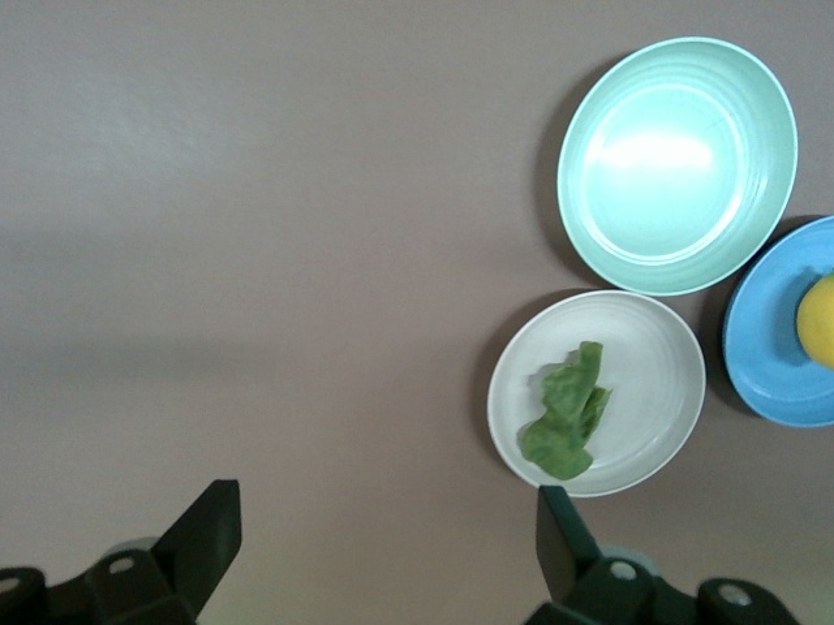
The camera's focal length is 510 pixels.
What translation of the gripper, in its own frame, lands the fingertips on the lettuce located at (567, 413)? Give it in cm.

Right: 13.4 cm; down: 4.2 cm; forward: 26.2 cm

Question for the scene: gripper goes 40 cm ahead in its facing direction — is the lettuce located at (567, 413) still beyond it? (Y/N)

N

